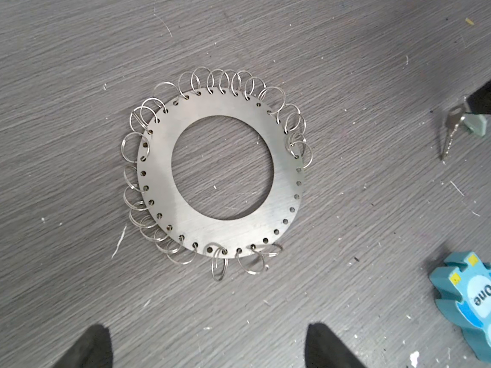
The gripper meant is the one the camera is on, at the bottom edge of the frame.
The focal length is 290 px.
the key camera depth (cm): 30
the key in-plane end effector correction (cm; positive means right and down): 26, -1
